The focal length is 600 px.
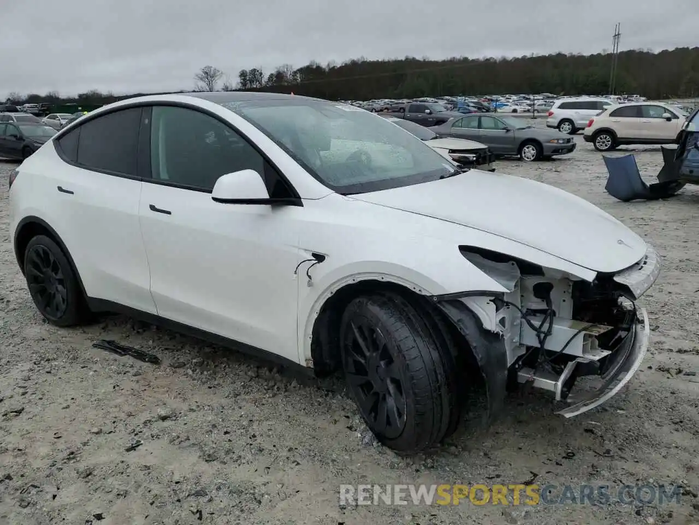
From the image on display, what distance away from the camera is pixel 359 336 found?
274 cm

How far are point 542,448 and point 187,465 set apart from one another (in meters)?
1.65

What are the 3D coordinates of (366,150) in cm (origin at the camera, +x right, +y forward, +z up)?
(9, 335, 62)

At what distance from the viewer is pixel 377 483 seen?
2602mm

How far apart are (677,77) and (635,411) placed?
8010cm

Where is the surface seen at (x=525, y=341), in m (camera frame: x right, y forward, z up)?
(0.74, 2.56, -0.33)

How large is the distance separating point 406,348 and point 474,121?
657 inches

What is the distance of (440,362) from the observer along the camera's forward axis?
8.20ft

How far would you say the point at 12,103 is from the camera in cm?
7131

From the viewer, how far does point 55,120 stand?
36500mm

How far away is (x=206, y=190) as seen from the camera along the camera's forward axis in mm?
3232

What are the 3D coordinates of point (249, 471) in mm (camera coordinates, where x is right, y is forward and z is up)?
(-444, 2697, -929)

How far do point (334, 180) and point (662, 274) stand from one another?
3.91 metres

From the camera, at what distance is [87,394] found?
3436 mm

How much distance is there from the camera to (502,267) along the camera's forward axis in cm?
250

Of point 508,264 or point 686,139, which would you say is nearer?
point 508,264

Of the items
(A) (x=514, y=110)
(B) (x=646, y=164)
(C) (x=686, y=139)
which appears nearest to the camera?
(C) (x=686, y=139)

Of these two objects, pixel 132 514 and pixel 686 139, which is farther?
pixel 686 139

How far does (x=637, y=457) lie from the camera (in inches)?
108

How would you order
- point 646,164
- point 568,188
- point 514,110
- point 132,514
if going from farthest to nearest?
point 514,110 → point 646,164 → point 568,188 → point 132,514

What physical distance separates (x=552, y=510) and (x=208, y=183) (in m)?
2.27

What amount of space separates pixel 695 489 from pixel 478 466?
0.88 meters

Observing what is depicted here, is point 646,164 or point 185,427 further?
point 646,164
